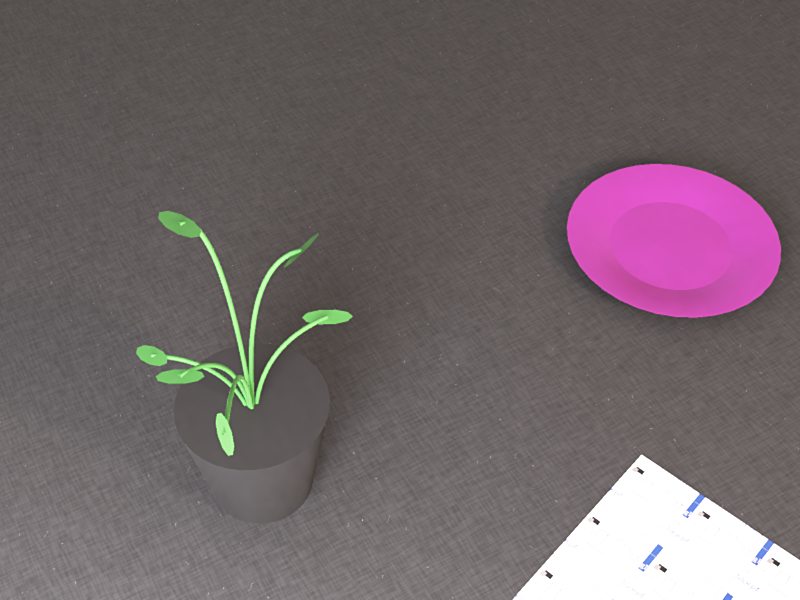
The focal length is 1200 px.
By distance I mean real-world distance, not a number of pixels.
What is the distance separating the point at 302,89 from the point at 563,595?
80.2 cm

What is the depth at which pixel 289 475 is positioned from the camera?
43.80 inches

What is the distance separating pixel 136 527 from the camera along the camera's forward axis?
1.19 m

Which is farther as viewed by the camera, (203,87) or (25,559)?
(203,87)

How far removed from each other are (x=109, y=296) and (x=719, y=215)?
29.09 inches

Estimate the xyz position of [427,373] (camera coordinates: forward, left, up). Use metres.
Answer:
(1.313, -0.030, -0.081)

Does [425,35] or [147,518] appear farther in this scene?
[425,35]

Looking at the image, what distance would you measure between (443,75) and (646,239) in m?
0.39

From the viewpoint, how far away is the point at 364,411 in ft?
4.20

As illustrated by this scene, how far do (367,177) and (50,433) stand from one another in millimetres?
510

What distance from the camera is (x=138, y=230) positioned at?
4.762ft

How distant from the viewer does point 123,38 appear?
1698mm

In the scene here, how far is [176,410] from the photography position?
1118 mm

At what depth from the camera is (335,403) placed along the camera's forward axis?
1286mm

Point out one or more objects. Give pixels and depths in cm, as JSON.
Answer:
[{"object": "plate", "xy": [674, 240], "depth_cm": 144.3}]

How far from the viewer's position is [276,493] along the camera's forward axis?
113.3 centimetres

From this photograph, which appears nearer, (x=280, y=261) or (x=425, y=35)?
(x=280, y=261)

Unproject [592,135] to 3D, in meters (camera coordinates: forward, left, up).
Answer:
(1.572, -0.253, 0.216)
